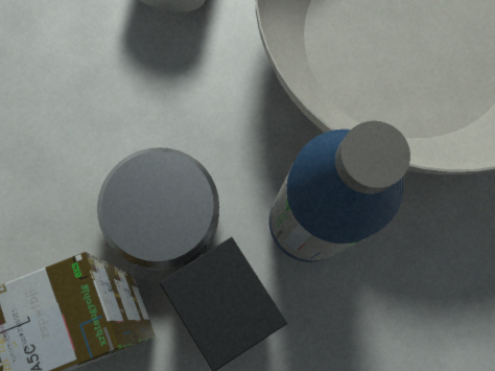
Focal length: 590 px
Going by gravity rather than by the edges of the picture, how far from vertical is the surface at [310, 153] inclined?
24°
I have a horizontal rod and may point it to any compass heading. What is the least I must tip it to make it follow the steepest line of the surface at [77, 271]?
0°
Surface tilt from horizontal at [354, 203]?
66°
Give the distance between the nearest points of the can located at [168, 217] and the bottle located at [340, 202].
3.7 cm
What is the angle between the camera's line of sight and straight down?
13°
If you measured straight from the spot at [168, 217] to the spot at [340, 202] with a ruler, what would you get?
15.3 cm
